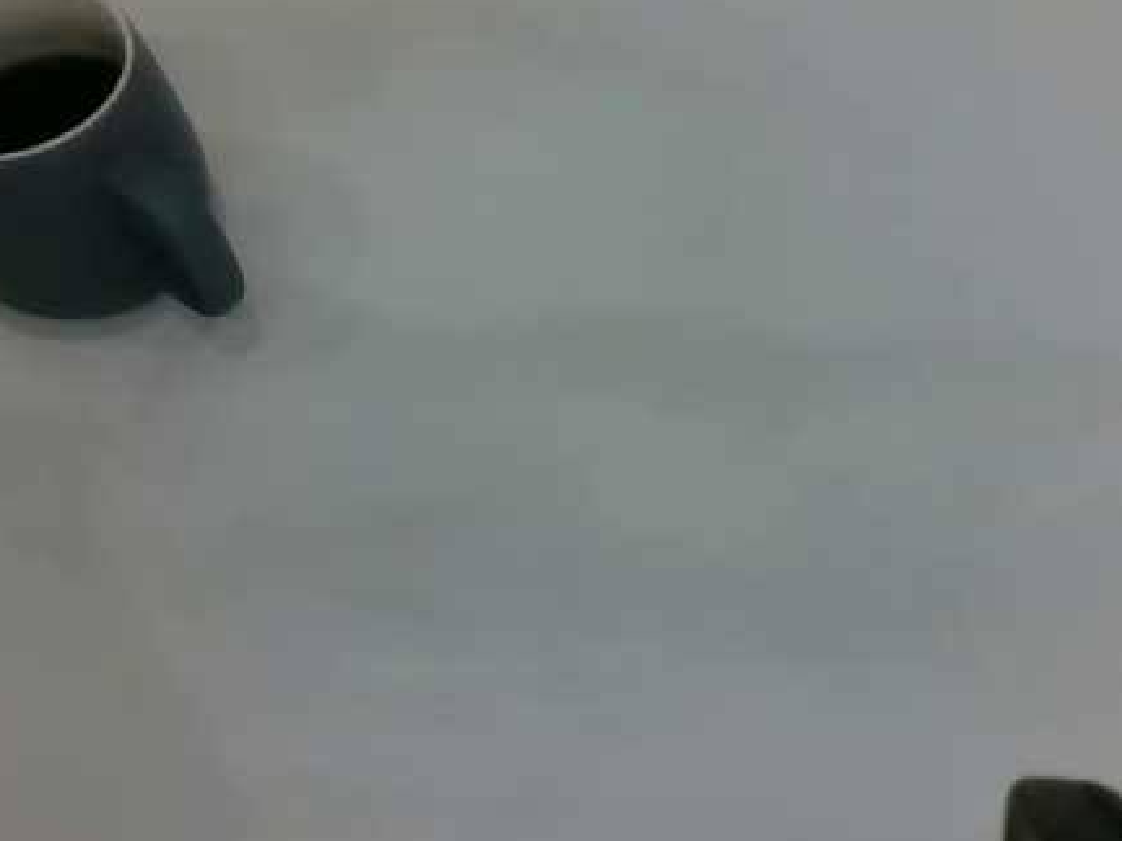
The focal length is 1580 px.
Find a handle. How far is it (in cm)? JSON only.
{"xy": [175, 221], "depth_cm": 54.0}
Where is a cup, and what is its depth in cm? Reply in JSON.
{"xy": [76, 224], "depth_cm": 53.8}
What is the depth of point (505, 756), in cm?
50.0
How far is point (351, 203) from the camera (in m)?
0.610
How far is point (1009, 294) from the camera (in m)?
0.593
